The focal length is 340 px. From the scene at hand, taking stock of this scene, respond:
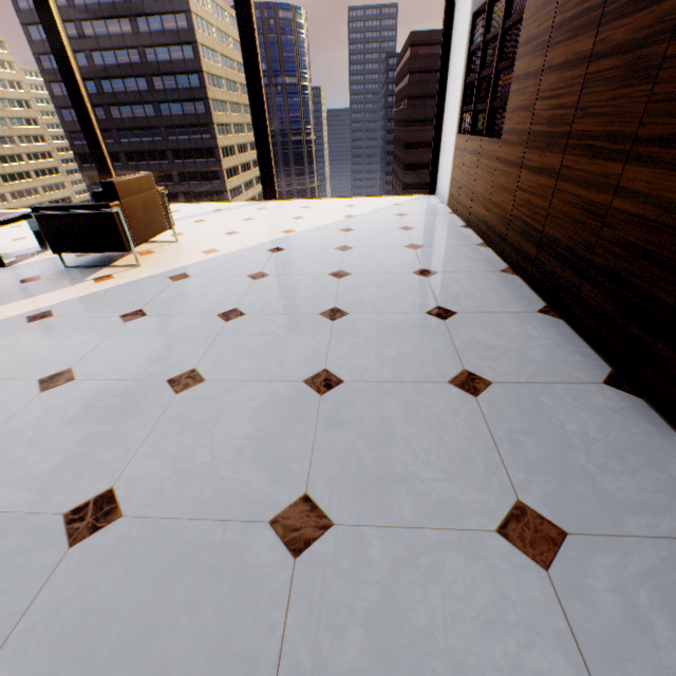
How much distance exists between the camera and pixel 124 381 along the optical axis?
1.85 metres

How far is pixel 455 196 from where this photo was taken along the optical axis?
470 cm

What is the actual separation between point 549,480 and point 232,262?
10.3ft

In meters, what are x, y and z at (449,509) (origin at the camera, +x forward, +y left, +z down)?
(1.17, -0.38, 0.59)

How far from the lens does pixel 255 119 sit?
5.60 meters

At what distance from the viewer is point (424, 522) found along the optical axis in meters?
1.13

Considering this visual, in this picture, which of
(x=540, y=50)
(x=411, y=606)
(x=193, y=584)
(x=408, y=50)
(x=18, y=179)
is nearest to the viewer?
(x=411, y=606)

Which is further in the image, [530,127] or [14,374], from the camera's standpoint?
[530,127]

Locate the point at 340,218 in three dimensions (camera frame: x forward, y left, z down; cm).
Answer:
(488, -4, -173)

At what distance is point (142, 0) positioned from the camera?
48500mm

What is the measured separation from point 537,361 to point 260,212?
478cm

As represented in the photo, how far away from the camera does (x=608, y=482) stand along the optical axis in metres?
1.23

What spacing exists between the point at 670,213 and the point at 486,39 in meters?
3.49

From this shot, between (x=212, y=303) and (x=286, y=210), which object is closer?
(x=212, y=303)

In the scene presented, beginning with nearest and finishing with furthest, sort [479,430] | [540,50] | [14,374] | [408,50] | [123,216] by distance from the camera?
[479,430] < [14,374] < [540,50] < [123,216] < [408,50]

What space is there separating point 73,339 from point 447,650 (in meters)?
2.61

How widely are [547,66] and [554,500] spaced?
2.81 metres

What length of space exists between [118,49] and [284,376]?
74.5 meters

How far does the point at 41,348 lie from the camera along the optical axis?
7.18ft

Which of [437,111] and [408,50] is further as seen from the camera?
[408,50]

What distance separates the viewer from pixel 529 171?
8.55ft

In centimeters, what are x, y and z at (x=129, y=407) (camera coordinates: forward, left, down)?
(168, 103, 34)

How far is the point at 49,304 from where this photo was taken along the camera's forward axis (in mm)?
2758
